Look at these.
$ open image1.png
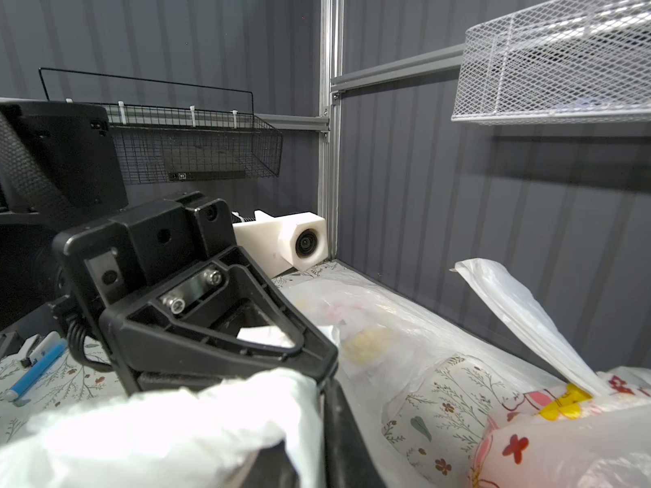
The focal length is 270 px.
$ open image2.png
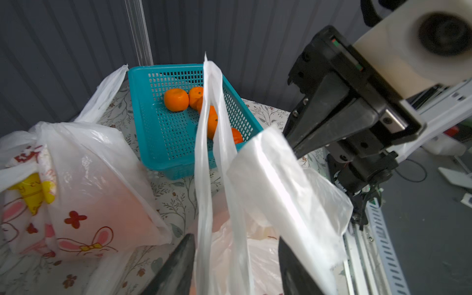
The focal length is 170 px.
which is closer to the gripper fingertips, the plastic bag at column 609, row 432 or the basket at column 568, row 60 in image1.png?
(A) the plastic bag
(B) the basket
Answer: (A) the plastic bag
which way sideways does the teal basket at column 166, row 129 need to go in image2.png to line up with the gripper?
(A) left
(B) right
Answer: (B) right
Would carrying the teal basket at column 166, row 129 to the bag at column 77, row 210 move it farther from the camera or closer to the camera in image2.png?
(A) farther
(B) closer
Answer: (B) closer
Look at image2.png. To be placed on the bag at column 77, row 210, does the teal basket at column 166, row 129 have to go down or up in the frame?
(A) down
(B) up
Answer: (A) down
